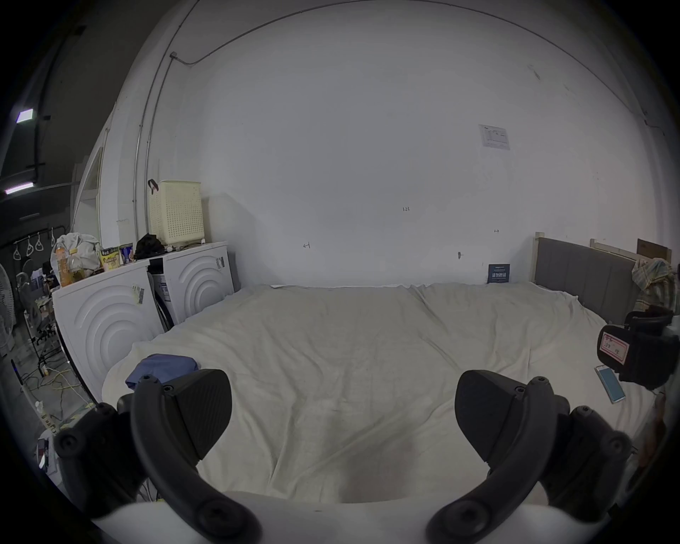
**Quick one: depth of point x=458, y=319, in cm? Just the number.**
68.3

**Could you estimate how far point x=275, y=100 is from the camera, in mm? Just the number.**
1102

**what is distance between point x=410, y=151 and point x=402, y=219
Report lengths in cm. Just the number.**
43.3

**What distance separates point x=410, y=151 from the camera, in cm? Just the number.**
103.4

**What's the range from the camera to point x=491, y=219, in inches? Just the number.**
39.8

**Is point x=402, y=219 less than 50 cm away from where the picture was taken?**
no

